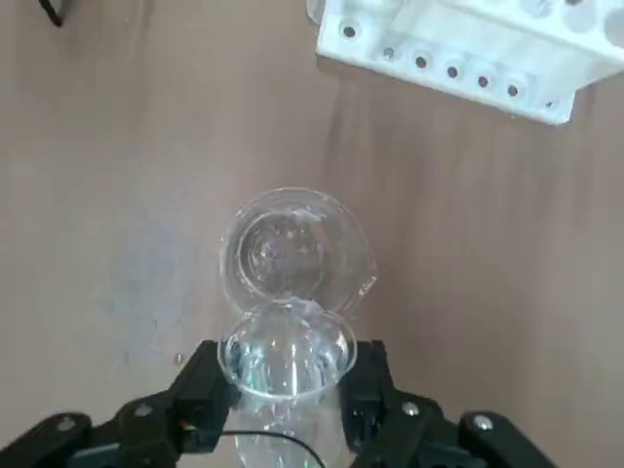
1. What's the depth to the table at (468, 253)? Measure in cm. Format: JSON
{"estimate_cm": 31.2}
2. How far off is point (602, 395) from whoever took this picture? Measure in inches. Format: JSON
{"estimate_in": 13.0}
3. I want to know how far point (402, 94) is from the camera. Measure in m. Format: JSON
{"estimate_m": 0.304}
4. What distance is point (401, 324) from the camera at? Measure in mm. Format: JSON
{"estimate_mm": 303}
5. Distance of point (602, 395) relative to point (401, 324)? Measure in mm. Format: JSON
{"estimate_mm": 198}
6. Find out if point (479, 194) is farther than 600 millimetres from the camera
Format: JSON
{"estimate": false}
